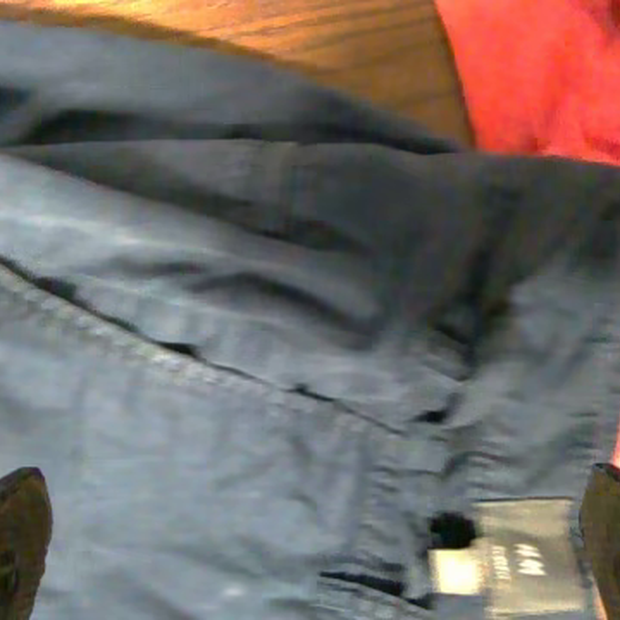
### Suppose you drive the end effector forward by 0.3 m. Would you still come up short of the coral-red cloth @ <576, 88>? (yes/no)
no

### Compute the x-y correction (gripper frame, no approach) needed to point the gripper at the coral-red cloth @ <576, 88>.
right: 8.8 cm, up: 6.1 cm

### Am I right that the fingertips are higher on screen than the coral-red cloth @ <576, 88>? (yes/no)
no

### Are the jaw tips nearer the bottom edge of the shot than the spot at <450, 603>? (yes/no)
no

